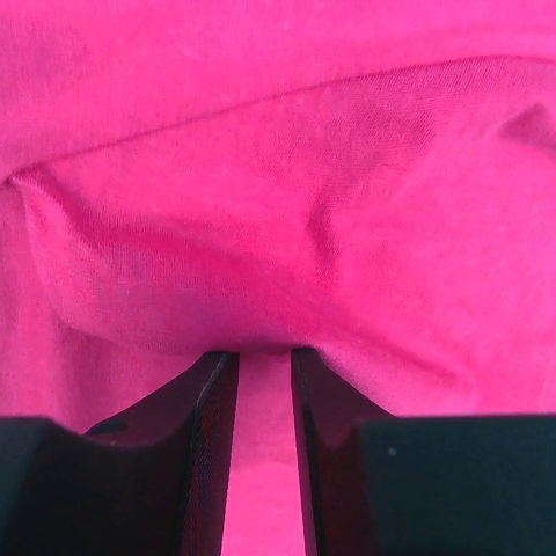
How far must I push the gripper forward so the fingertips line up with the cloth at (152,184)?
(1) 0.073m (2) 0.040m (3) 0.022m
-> 3
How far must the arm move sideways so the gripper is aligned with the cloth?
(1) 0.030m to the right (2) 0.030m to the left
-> 2
